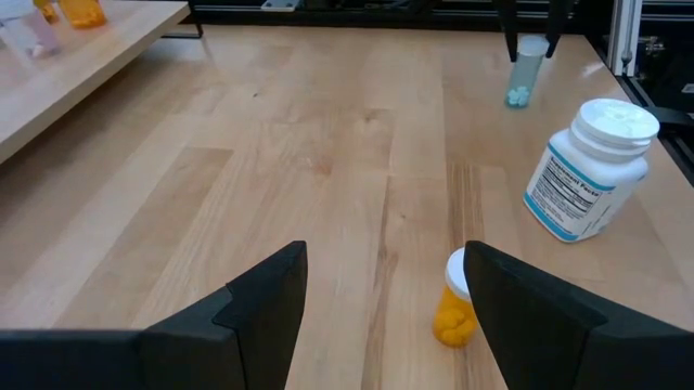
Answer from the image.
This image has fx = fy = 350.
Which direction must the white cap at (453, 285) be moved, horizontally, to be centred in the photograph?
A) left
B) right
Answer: A)
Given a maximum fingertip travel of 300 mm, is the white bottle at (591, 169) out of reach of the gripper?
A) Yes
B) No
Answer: B)
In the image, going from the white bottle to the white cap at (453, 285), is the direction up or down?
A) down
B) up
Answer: A)
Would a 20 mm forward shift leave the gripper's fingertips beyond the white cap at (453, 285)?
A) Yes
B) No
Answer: B)
